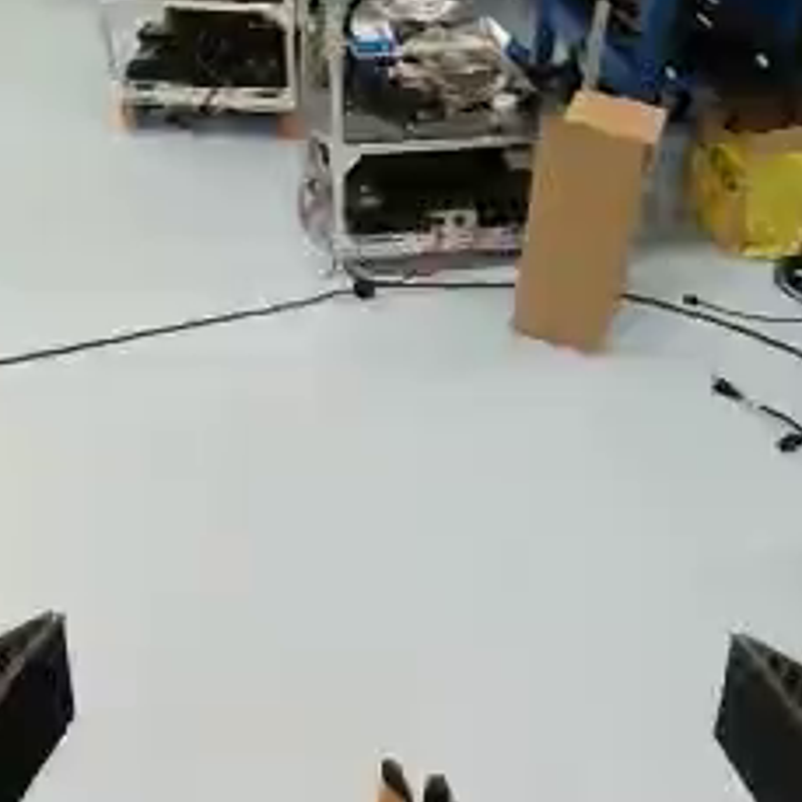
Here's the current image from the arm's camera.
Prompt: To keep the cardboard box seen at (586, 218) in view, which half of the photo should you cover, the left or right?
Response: left

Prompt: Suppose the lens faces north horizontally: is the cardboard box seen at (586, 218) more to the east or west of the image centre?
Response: east

